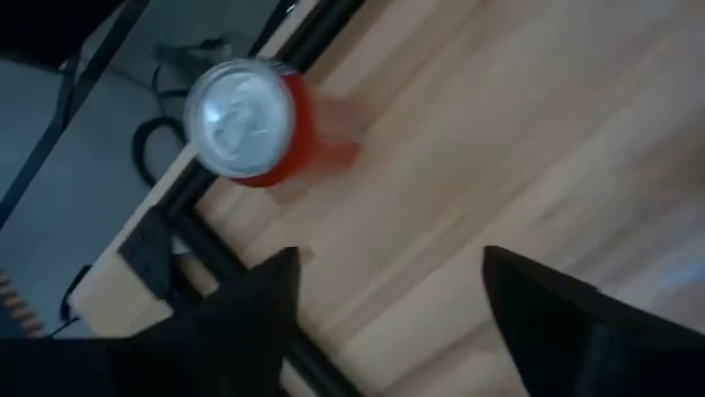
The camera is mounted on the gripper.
Please report the distance between the lens and the spot at pixel (286, 160). (in cm) Leave out the unit. -> 16.8
Find the depth of the dark frame rail seen at (220, 248). (in cm) Leave out the unit. -> 30.5
The spot at pixel (272, 125) — depth? (in cm) Leave out the unit. -> 16.3
Looking at this photo, is the wooden table seen at (529, 131) or the red soda can seen at (250, 125) farther from where the picture was taken? -> wooden table
